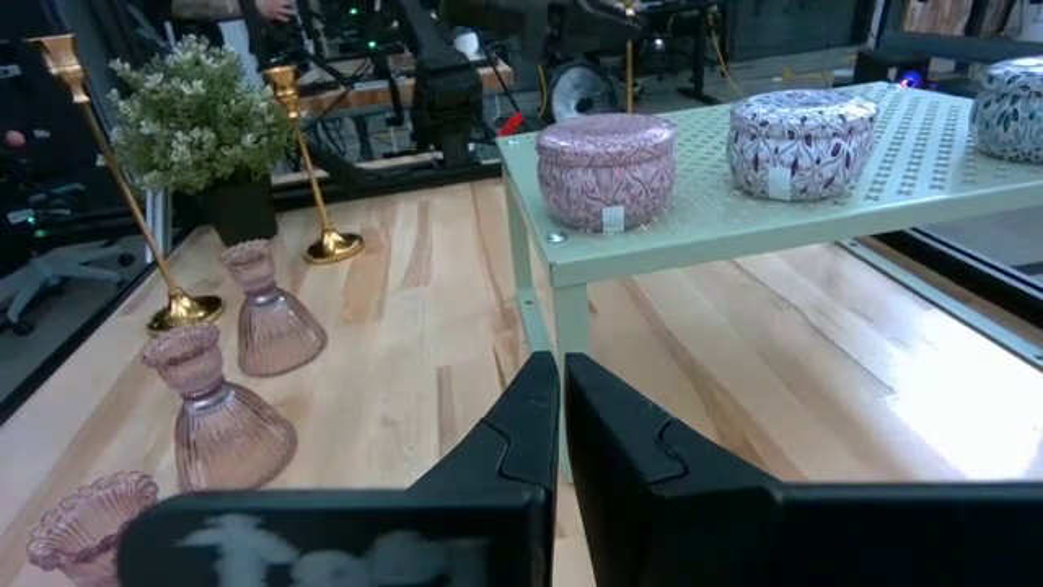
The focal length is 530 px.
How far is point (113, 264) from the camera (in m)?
2.272
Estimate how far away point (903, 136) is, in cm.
30.5
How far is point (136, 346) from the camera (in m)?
0.456
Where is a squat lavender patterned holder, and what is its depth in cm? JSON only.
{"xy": [607, 152], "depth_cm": 21.4}
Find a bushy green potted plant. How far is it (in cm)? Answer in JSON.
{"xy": [201, 136], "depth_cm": 51.5}
